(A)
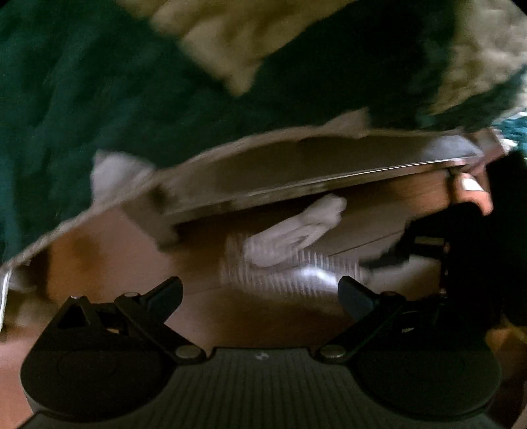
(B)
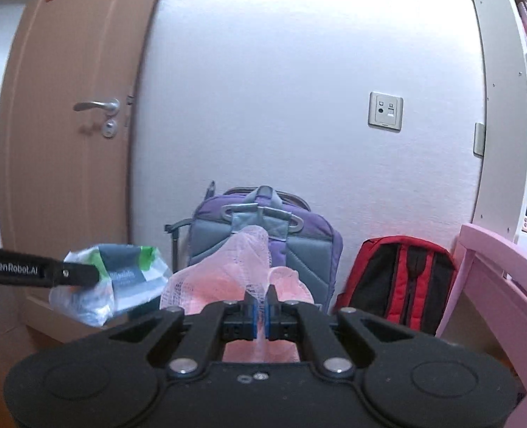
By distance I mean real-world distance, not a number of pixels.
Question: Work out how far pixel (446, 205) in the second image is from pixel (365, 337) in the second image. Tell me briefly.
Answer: Estimated: 60.1 centimeters.

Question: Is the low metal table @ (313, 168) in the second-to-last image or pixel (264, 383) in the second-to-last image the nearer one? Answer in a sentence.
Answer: That would be pixel (264, 383) in the second-to-last image.

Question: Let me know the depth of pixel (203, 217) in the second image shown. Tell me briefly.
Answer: Somewhere near 49.1 centimeters.

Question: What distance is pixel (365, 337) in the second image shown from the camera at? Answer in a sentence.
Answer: It's 6.5 centimeters away.

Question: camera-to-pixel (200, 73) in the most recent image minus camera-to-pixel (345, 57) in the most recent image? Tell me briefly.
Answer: Estimated 8.9 centimeters.

